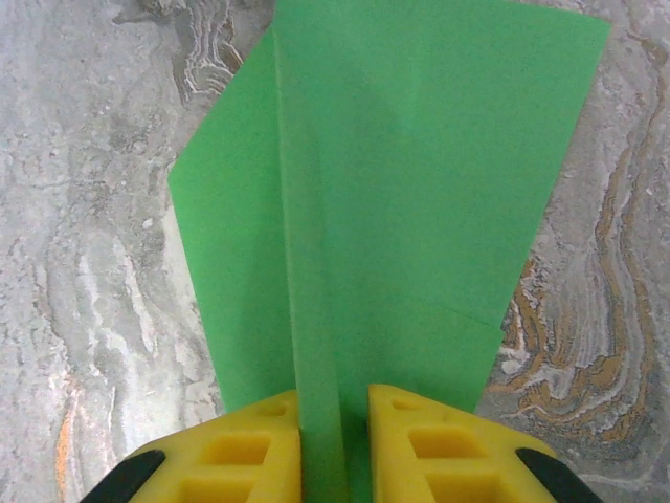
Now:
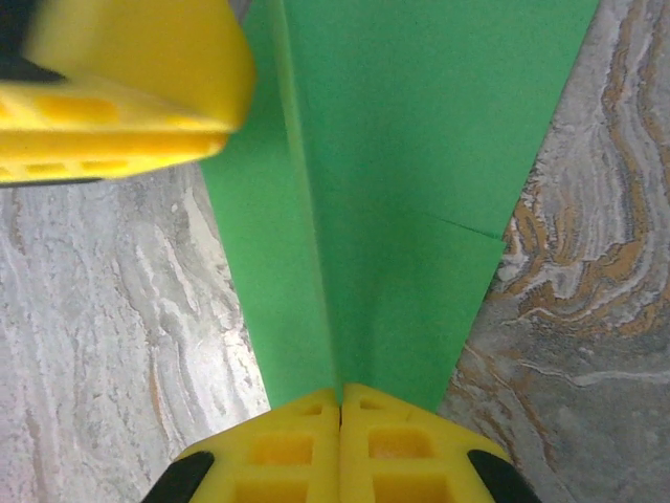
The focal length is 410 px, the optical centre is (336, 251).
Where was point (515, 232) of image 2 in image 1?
[520, 329]
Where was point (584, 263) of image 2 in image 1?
[576, 369]
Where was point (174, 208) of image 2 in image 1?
[147, 223]
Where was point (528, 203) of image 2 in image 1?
[533, 305]
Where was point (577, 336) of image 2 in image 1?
[566, 437]
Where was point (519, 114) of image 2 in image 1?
[533, 224]
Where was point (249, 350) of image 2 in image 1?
[217, 411]
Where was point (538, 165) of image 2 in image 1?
[543, 272]
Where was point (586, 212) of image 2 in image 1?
[579, 323]
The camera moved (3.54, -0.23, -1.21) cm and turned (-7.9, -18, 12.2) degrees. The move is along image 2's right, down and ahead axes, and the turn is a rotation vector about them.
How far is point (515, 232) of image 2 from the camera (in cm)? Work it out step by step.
Match in image 1: (520, 329)
Lens distortion: small
With the camera's turn undone = (520, 329) rotated by (7.9, 18, -12.2) degrees = (713, 218)
Parallax in x = 713 - 515 = 198 px
Pixels from centre = 713 - 336 = 377 px
Depth = (focal length · move right - pixels from centre · move ahead) / parallax = (410 · 3.54 - 377 · (-1.21)) / 198 = (1451.4 - (-456.17)) / 198 = 1907.57 / 198 = 9.6 cm
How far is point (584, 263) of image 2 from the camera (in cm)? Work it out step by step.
Match in image 1: (576, 369)
Lens distortion: small
With the camera's turn undone = (576, 369) rotated by (7.9, 18, -12.2) degrees = (807, 252)
Parallax in x = 807 - 584 = 223 px
Pixels from centre = 807 - 336 = 471 px
Depth = (focal length · move right - pixels from centre · move ahead) / parallax = (410 · 3.54 - 471 · (-1.21)) / 223 = (1451.4 - (-569.91)) / 223 = 2021.31 / 223 = 9.1 cm
